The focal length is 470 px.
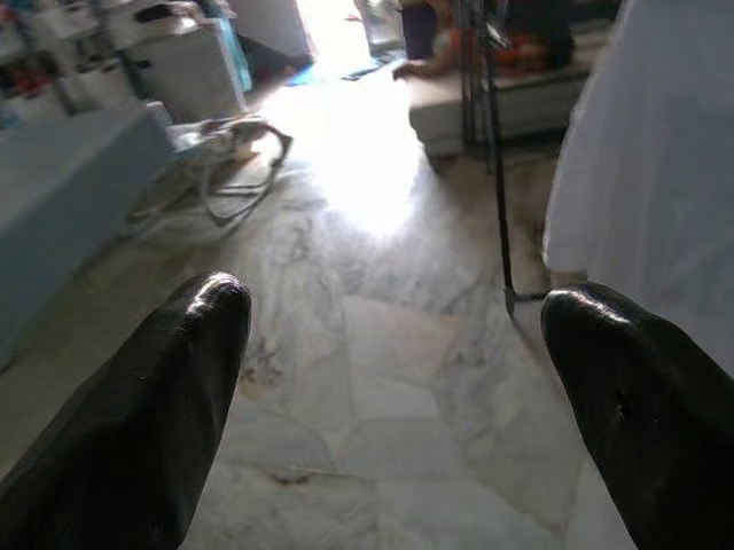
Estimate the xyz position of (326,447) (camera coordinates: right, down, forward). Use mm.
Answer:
(-88, 345, 917)

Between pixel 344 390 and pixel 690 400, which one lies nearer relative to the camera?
pixel 690 400

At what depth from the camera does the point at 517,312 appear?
1074 mm

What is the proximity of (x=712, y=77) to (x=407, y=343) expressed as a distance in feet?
2.460

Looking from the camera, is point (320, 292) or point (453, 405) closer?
point (453, 405)

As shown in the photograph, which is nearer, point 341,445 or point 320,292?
point 341,445

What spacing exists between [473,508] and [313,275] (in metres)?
0.757

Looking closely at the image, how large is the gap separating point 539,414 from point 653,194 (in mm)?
483

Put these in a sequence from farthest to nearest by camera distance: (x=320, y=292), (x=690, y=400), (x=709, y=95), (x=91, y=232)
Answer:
(x=320, y=292) > (x=709, y=95) > (x=91, y=232) > (x=690, y=400)

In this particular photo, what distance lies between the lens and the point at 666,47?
489mm

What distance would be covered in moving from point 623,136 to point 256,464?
845mm

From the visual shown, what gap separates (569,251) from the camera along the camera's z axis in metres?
0.690

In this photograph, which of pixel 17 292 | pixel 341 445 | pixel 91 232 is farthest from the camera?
pixel 341 445

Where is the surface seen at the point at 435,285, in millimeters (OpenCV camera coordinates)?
(167, 32, 1201)

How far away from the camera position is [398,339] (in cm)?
108.6

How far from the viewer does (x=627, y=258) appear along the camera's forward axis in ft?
2.044

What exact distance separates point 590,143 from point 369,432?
65.1 centimetres

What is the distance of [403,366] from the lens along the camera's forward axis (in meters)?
1.025

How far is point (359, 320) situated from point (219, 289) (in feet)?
3.547

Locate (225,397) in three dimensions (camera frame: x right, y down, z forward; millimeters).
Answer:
(-28, 23, 88)

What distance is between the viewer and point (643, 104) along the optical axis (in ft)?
1.720

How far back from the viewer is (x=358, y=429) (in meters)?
0.932

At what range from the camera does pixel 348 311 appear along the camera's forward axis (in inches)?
47.12
